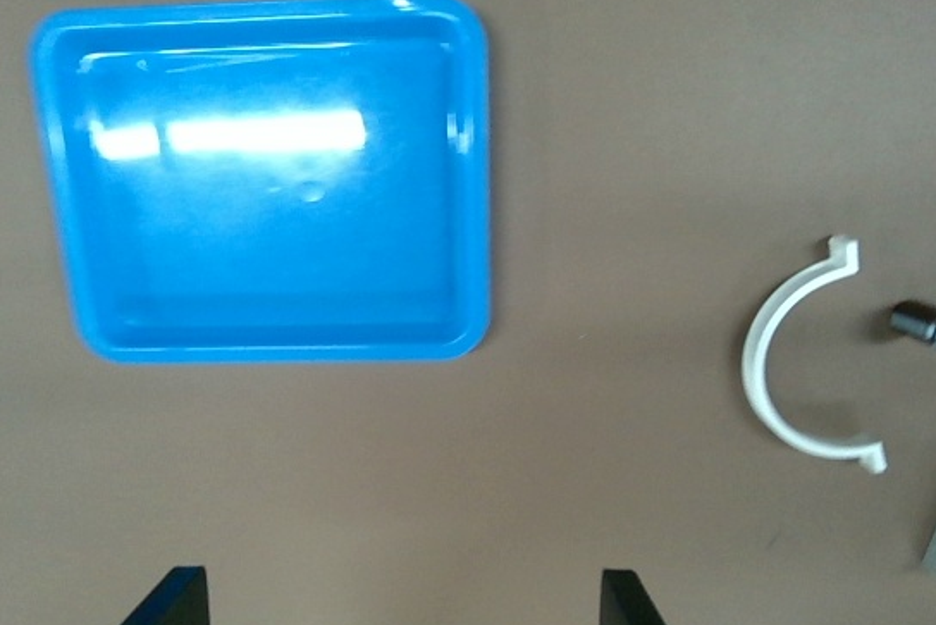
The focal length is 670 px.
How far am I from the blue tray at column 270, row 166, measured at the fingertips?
43 centimeters in a straight line.
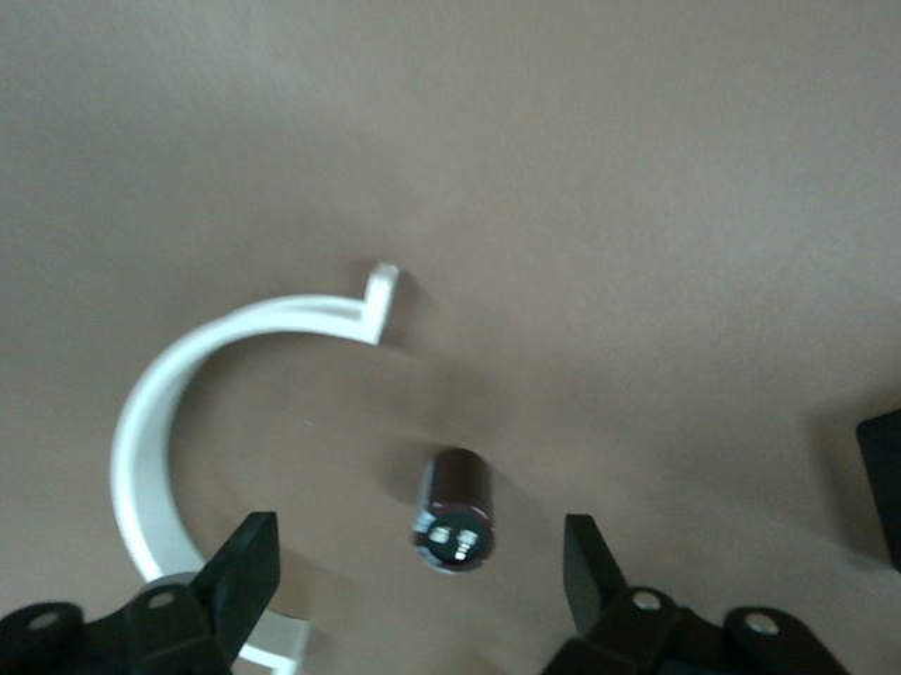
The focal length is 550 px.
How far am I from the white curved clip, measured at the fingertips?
13 centimeters in a straight line.
